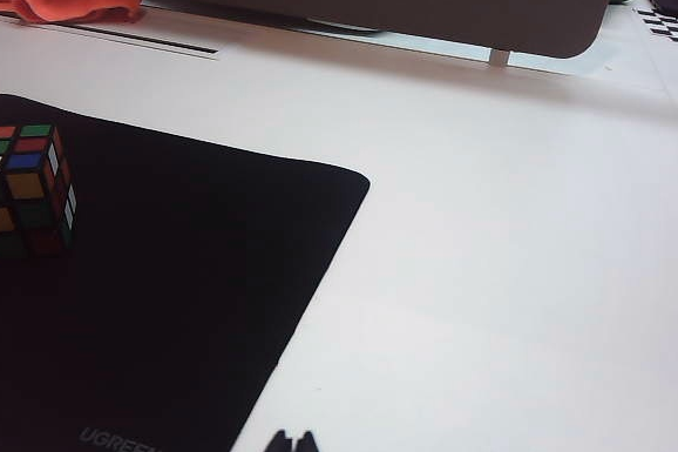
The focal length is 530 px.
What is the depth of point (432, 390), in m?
0.26
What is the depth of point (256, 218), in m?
0.36
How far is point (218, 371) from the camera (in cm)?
25.4
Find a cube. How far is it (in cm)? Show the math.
Pixel: (20, 198)
Opposite edges: (21, 126), (21, 258)
Size in the image = 258 − 126 = 132 px
Actual size ≈ 7.7 cm
Distance from the camera = focal length × actual size / size in the image = 530 × 7.7 / 132 = 30.9 cm
